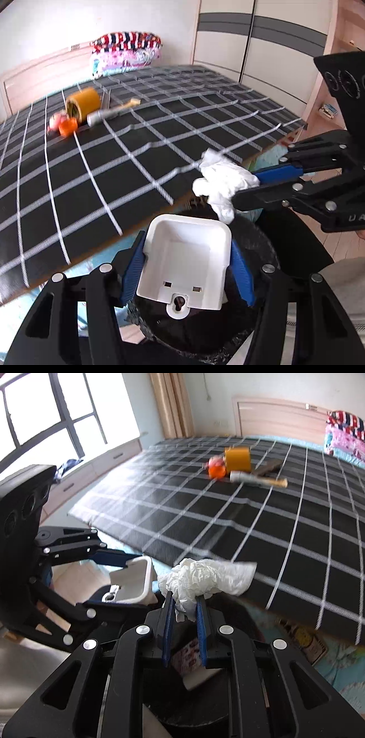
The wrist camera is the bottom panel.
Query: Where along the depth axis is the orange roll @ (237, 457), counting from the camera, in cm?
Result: 23.4 cm
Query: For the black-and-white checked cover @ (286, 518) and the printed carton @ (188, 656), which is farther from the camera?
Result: the printed carton
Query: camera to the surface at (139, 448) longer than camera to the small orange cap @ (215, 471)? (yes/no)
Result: yes
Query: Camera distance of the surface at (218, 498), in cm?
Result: 23.2 cm
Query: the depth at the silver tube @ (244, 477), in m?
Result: 0.236 m
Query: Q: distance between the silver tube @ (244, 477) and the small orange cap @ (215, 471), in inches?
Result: 2.2 in
